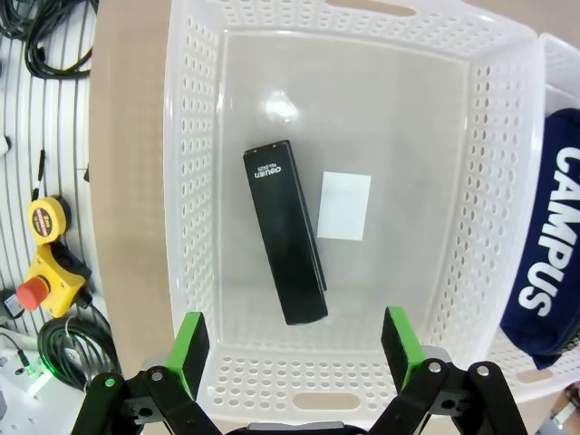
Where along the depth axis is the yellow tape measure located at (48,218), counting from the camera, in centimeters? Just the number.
34.6
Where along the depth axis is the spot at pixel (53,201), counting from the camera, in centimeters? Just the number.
35.1
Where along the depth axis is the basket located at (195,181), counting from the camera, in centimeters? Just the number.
19.8
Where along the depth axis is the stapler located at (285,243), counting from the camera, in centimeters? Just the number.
19.9
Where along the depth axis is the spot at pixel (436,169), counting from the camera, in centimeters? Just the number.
23.3
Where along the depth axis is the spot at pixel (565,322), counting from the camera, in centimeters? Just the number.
19.0
